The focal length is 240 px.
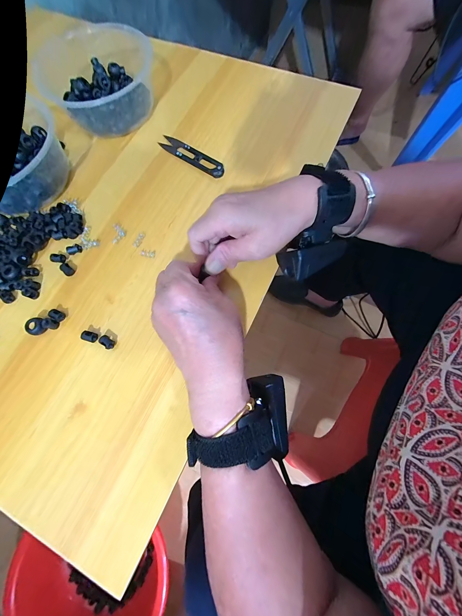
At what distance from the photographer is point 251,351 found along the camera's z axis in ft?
2.331

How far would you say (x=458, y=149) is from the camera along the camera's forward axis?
86.3cm

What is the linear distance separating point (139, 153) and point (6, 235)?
18.2 centimetres

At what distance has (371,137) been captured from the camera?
0.838m

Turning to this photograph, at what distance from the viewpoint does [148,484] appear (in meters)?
0.193

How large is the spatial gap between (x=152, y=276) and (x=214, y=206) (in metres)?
0.106

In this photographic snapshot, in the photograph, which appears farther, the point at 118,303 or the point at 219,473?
the point at 118,303

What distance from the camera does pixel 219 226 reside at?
194 mm

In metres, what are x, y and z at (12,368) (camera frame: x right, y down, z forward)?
(-0.214, 0.059, 0.232)

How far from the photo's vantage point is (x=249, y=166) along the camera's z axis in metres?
0.283

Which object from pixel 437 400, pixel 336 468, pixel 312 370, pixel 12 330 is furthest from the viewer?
pixel 312 370

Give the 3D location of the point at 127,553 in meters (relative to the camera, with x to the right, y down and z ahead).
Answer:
(-0.079, 0.187, 0.180)

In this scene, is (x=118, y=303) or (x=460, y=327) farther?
(x=118, y=303)

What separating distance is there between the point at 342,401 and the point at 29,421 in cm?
67.8

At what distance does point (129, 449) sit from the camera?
0.670 feet

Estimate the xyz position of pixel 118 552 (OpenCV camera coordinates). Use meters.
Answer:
(-0.087, 0.189, 0.183)

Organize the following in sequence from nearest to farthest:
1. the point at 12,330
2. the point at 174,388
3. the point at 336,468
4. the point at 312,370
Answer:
the point at 174,388, the point at 12,330, the point at 336,468, the point at 312,370

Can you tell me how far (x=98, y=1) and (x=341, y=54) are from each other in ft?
2.571

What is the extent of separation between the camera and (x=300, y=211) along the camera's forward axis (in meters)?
0.186

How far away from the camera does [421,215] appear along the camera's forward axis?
22.2 centimetres

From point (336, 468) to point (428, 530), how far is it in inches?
13.30

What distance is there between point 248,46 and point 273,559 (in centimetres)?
145.5
